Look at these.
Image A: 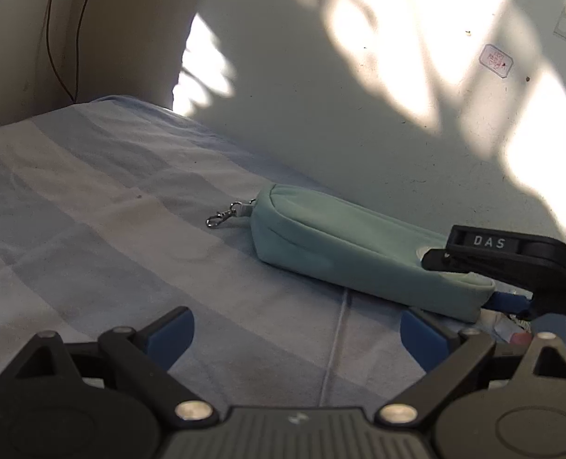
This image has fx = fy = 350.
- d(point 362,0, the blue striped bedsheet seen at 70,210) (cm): 32.3
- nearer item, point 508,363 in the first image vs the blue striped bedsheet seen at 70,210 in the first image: point 508,363 in the first image
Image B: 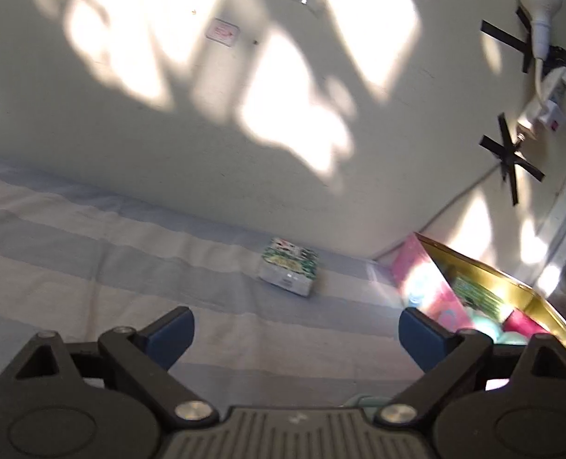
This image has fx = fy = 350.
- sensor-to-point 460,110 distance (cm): 44.1
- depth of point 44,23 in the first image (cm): 35.6
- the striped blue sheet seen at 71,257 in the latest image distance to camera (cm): 24.3
